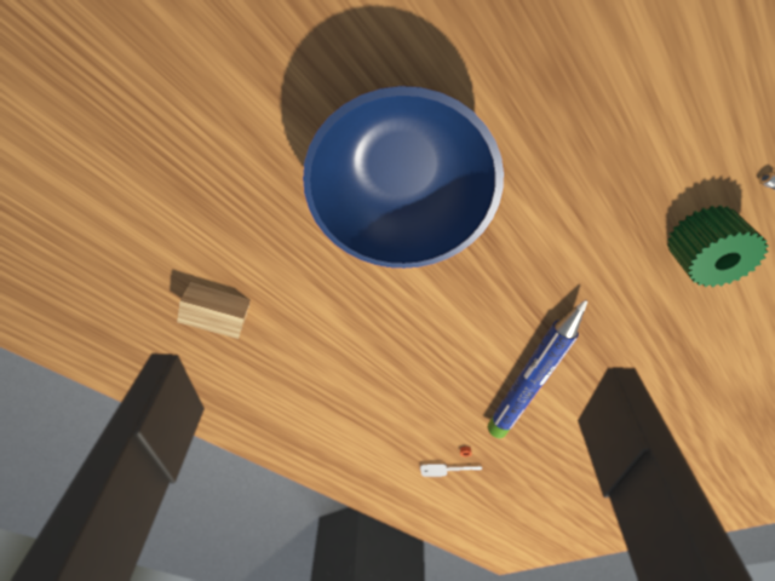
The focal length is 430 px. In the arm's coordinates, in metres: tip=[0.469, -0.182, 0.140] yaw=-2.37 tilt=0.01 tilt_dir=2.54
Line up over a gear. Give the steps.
Gear: at (713, 241)
Where the gripper would land: (396, 154)
Offset right in the picture ≈ 0.149 m
Offset up in the picture ≈ -0.032 m
Picture right, in the arm's axes = (cos(yaw), sin(yaw)) = (cos(-2.37), sin(-2.37)) = (-0.717, -0.697)
Picture up, in the arm's axes = (-sin(yaw), cos(yaw)) = (0.697, -0.717)
Move = offset right × picture right + offset up × picture up = 0.149 × (-0.717, -0.697) + (-0.032) × (0.697, -0.717) = (-0.129, -0.081) m
New position = tip + move = (0.469, -0.182) + (-0.129, -0.081) = (0.340, -0.263) m
Length of the move = √((-0.129)² + (-0.081)²) = 0.152 m
Lined up before the move (within 0.02 m)? 0.152 ≥ 0.02, so no
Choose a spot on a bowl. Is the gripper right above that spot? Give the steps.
Bowl: at (403, 177)
Where the gripper would land: (396, 154)
Offset right in the picture ≈ 0.004 m
Offset up in the picture ≈ -0.012 m
Picture right, in the arm's axes = (cos(yaw), sin(yaw)) = (cos(-2.37), sin(-2.37)) = (-0.717, -0.697)
Picture up, in the arm's axes = (-sin(yaw), cos(yaw)) = (0.697, -0.717)
Move = offset right × picture right + offset up × picture up = 0.004 × (-0.717, -0.697) + (-0.012) × (0.697, -0.717) = (-0.011, 0.006) m
New position = tip + move = (0.469, -0.182) + (-0.011, 0.006) = (0.458, -0.176) m
Length of the move = √((-0.011)² + 0.006²) = 0.013 m
Lined up (within 0.02 m)? 0.013 < 0.02, so yes
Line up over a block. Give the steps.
Block: at (213, 310)
Where the gripper would land: (396, 154)
Offset right in the picture ≈ -0.105 m
Offset up in the picture ≈ -0.092 m
Picture right, in the arm's axes = (cos(yaw), sin(yaw)) = (cos(-2.37), sin(-2.37)) = (-0.717, -0.697)
Picture up, in the arm's axes = (-sin(yaw), cos(yaw)) = (0.697, -0.717)
Move = offset right × picture right + offset up × picture up = -0.105 × (-0.717, -0.697) + (-0.092) × (0.697, -0.717) = (0.011, 0.139) m
New position = tip + move = (0.469, -0.182) + (0.011, 0.139) = (0.480, -0.043) m
Length of the move = √(0.011² + 0.139²) = 0.139 m
Lined up before the move (within 0.02 m)? 0.139 ≥ 0.02, so no
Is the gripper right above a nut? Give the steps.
Nut: at (465, 452)
Where the gripper would land: (396, 154)
Offset right in the picture ≈ 0.067 m
Offset up in the picture ≈ -0.274 m
Picture right, in the arm's axes = (cos(yaw), sin(yaw)) = (cos(-2.37), sin(-2.37)) = (-0.717, -0.697)
Picture up, in the arm's axes = (-sin(yaw), cos(yaw)) = (0.697, -0.717)
Move = offset right × picture right + offset up × picture up = 0.067 × (-0.717, -0.697) + (-0.274) × (0.697, -0.717) = (-0.239, 0.150) m
New position = tip + move = (0.469, -0.182) + (-0.239, 0.150) = (0.230, -0.032) m
Length of the move = √((-0.239)² + 0.150²) = 0.282 m
Lined up (within 0.02 m)? 0.282 ≥ 0.02, so no
